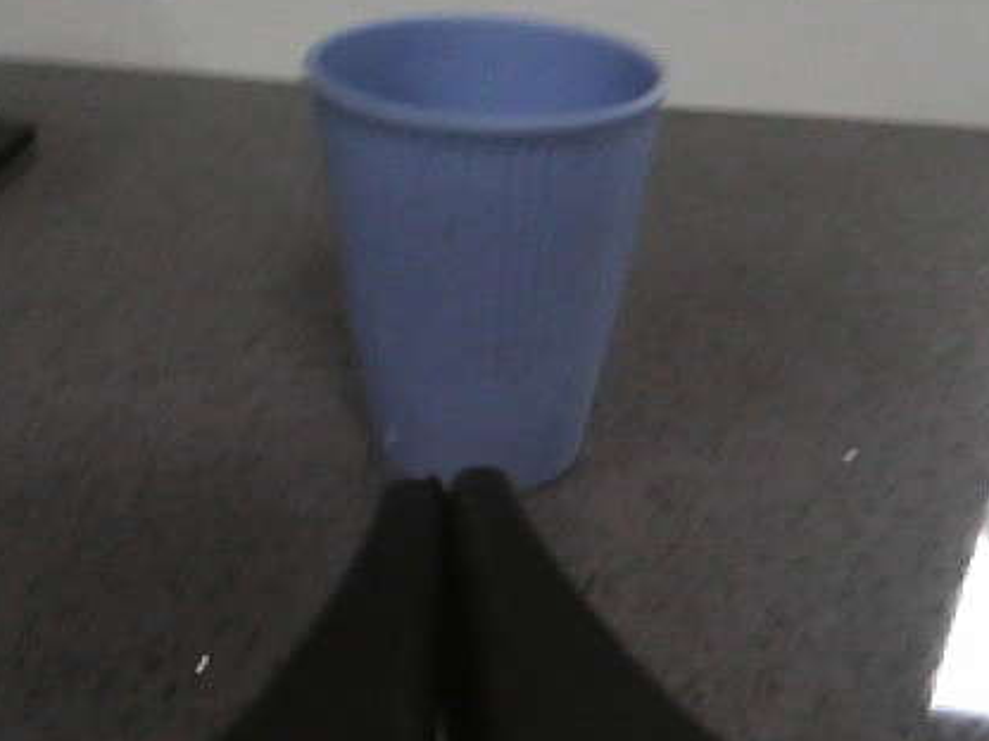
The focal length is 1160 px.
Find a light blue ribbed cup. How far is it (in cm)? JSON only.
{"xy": [486, 138], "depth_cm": 22.1}
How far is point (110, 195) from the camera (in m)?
0.440
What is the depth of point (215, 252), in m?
0.400
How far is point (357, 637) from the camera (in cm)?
8.3
